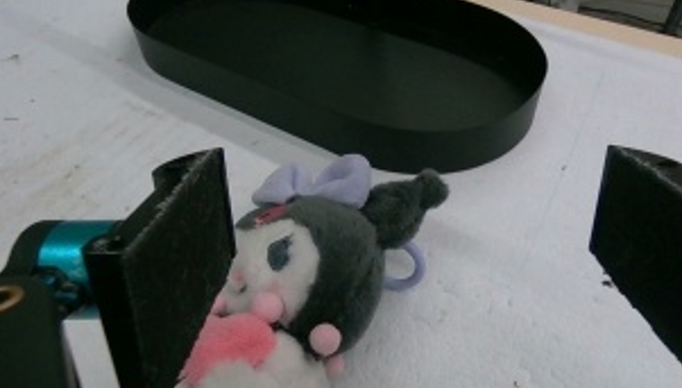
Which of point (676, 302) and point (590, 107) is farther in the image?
point (590, 107)

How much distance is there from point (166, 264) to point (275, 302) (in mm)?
75

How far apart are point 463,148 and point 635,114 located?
130 mm

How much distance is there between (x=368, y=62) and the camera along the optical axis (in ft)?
1.13

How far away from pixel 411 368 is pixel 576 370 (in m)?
0.06

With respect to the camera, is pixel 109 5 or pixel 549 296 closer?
pixel 549 296

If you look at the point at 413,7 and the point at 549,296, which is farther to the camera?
the point at 413,7

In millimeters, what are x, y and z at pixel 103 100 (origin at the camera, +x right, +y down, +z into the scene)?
(-150, -59, 322)

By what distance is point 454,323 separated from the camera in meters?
0.20

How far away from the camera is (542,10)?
0.43m

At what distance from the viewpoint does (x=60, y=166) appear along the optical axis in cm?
27.9

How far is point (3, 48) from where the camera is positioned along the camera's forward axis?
0.37m

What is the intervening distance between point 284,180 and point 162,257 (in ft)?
0.40

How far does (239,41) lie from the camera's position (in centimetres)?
36.9

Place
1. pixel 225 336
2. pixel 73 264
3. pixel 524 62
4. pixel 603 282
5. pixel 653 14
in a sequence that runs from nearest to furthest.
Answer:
pixel 73 264 < pixel 225 336 < pixel 603 282 < pixel 524 62 < pixel 653 14

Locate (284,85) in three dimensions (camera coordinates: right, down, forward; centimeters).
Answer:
(-3.6, -7.1, 32.7)

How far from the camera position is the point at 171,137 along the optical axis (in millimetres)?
294

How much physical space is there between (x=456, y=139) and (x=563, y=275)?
0.08m

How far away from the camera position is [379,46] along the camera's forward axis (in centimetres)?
35.9

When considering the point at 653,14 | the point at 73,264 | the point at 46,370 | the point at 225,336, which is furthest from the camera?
the point at 653,14

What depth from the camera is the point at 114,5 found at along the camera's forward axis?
419mm

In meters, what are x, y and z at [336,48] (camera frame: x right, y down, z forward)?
(-0.003, -0.104, 0.357)

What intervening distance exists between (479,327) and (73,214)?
20.2 cm
